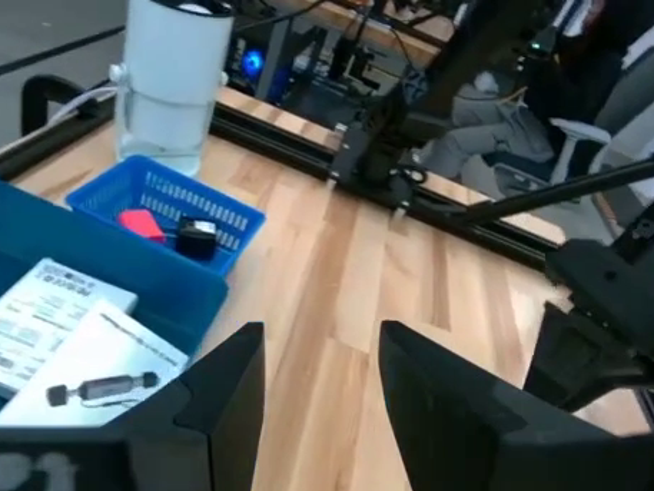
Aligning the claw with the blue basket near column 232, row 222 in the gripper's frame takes 6.6cm to the left and 6.9cm down.
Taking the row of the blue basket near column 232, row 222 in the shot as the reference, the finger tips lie below it.
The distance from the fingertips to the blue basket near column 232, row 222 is 38.0cm.
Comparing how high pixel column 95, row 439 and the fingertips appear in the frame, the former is lower.
